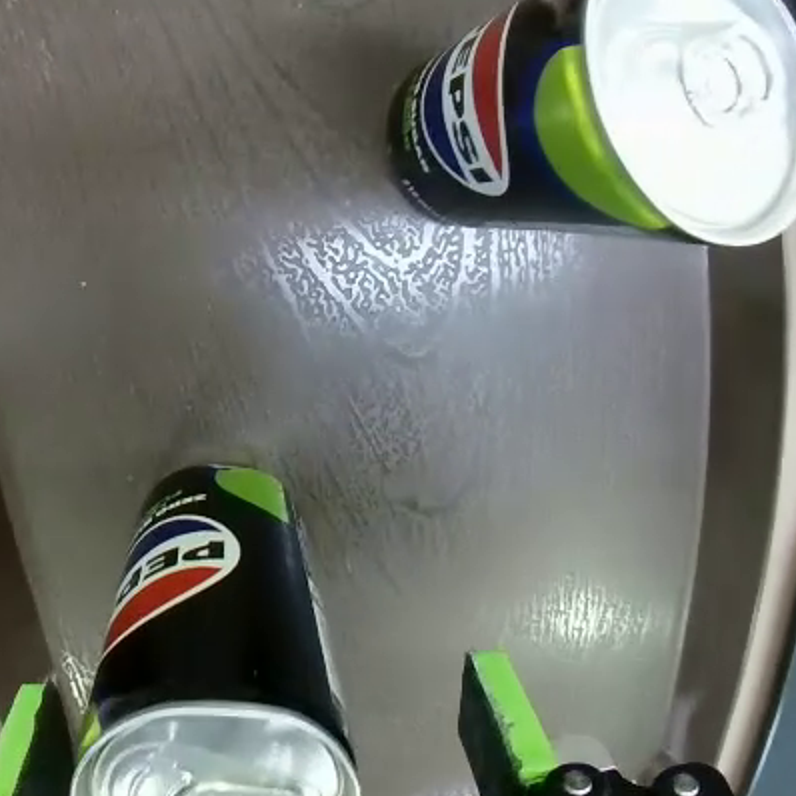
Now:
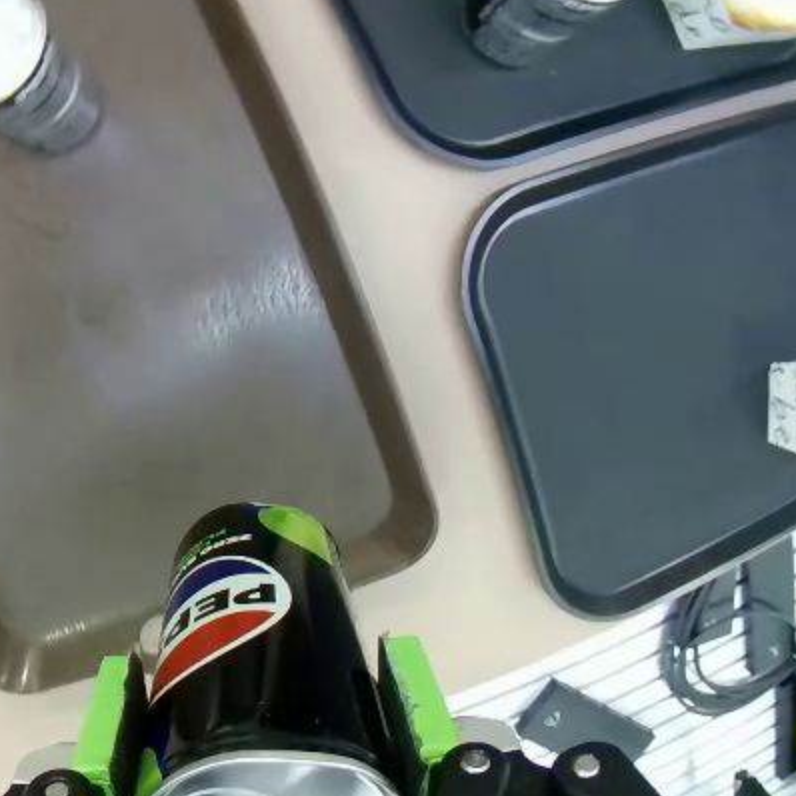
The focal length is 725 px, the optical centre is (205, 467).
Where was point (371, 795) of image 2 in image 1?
moved
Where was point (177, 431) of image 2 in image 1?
hidden
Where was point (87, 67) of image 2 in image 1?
hidden
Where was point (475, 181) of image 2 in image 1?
out of view
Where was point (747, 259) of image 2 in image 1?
out of view
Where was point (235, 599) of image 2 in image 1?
moved
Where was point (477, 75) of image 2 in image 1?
out of view
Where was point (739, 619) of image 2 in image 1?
out of view
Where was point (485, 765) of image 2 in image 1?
on the gripper
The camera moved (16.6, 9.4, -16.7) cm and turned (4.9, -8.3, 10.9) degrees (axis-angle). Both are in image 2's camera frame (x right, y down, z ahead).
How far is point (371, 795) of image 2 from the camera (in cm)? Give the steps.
Same point in image 1: it moved, so can't triangulate
Depth ≈ 10.3 cm
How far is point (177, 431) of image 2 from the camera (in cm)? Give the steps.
Same point in image 1: hidden, so can't triangulate
Depth ≈ 39.4 cm
